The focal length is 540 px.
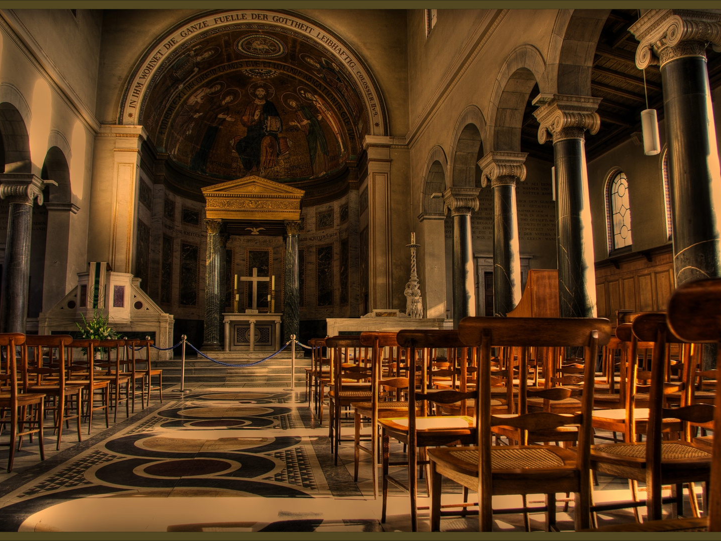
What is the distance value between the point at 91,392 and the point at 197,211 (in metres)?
13.8

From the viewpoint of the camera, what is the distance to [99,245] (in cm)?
1346

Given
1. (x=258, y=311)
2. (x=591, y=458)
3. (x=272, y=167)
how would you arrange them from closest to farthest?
(x=591, y=458) → (x=258, y=311) → (x=272, y=167)

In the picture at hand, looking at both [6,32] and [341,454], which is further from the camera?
[6,32]

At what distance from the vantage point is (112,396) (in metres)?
7.65

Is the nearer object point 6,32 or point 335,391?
point 335,391

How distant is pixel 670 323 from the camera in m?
0.99

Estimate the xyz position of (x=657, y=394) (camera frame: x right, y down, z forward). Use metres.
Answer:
(0.92, 0.38, 1.66)

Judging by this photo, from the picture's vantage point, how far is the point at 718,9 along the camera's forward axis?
15.9ft

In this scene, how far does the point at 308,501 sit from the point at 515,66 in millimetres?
7321

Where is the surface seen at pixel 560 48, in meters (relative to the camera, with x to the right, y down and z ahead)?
(2.56, -2.83, 6.89)

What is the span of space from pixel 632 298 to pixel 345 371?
10.1 metres

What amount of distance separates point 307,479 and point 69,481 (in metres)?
1.45

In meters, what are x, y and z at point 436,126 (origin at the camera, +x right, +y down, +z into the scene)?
(1.74, -3.30, 12.39)

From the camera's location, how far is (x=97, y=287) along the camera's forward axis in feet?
39.0

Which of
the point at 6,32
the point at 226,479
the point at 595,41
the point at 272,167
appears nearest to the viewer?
the point at 226,479

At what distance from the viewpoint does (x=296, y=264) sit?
1511 cm

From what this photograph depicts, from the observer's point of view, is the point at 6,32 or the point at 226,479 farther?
the point at 6,32

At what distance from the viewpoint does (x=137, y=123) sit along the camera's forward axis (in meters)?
14.0

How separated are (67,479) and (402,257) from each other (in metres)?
11.4

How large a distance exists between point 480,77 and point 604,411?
804 centimetres

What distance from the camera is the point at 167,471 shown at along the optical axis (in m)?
3.57

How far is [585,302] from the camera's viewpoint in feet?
21.6
